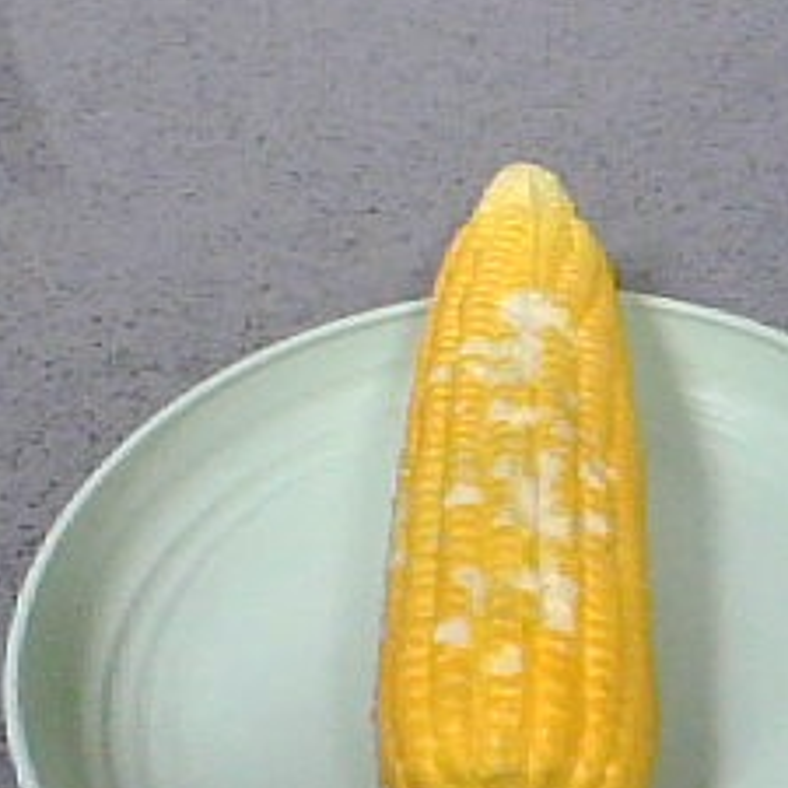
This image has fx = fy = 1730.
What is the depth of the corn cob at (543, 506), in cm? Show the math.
Real size ≈ 4.5 cm
Opposite edges: (397, 511), (646, 504)
Apparent size = sqrt((646 - 397)^2 + (511 - 504)^2) = 249 px
Depth = focal length * real size / apparent size = 1730 * 4.5 / 249 = 31.3 cm
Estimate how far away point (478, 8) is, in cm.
53.7
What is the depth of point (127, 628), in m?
0.34
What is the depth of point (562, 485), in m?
0.31
